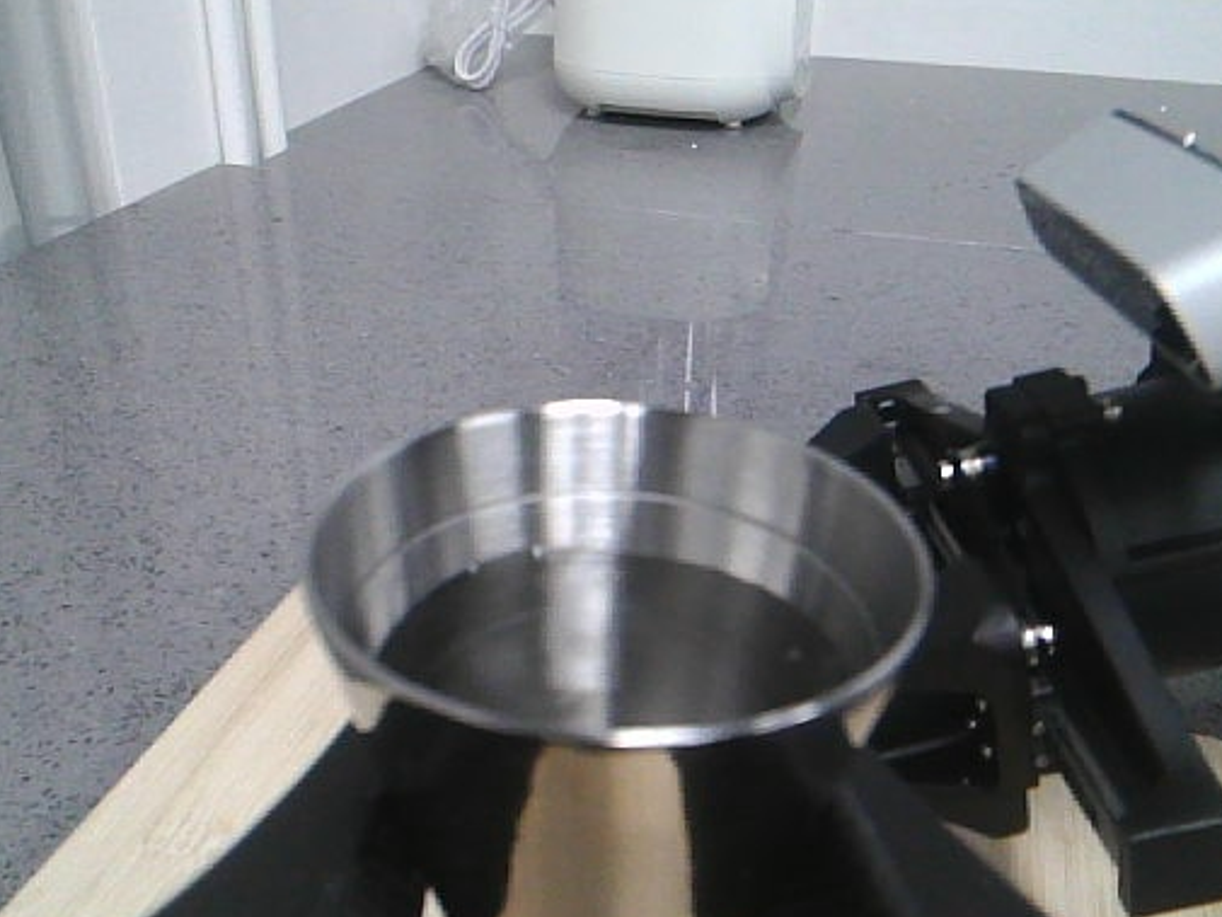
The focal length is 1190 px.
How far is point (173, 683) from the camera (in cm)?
35.7
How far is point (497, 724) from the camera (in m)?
0.08
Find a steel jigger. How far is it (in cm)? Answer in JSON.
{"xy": [611, 623], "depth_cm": 11.2}
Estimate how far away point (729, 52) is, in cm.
95.2
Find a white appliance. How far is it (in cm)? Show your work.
Pixel: (683, 6)
Endpoints: (555, 12), (811, 12)
Size in pixels = 811 - 555 = 256 px
Actual size ~ 21.1 cm
Distance = focal length * actual size / size in pixels = 1190 * 21.1 / 256 = 98.1 cm
